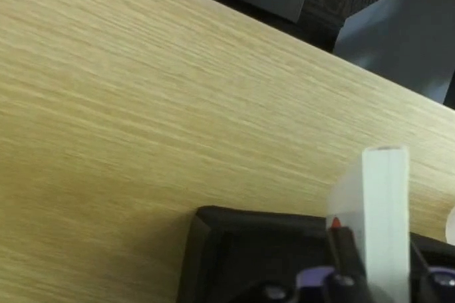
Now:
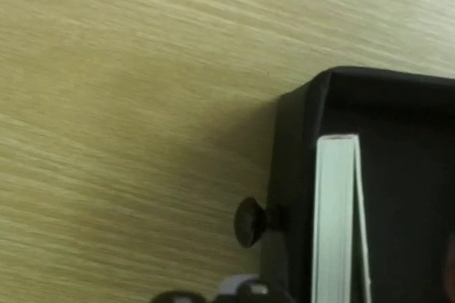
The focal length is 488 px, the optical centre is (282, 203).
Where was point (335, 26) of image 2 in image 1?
[252, 147]
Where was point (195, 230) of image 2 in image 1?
out of view
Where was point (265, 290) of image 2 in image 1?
on the gripper
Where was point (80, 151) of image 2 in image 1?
[6, 254]
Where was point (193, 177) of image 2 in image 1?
[110, 278]
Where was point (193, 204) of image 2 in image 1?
[108, 301]
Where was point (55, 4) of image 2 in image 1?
out of view
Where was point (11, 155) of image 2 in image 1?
out of view
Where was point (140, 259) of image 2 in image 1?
out of view
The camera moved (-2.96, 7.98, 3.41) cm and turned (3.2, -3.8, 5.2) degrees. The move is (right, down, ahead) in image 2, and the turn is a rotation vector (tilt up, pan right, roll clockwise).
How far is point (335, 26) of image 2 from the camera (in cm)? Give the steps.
In image 1: (252, 147)
Lens distortion: small
With the camera's turn undone = (252, 147) rotated by (-3.2, 3.8, -5.2) degrees = (281, 176)
Disparity in y = 176 - 26 = 150 px
Pixels from centre = 176 - 203 = -27 px
Depth = (focal length * move down - pixels from centre * move ahead) / disparity = (488 * 7.98 - (-27) * 3.41) / 150 = (3894.24 - (-92.07)) / 150 = 3986.31 / 150 = 26.6 cm
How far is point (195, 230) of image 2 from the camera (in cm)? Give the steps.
In image 1: out of view, so can't triangulate
Depth: about 25.0 cm
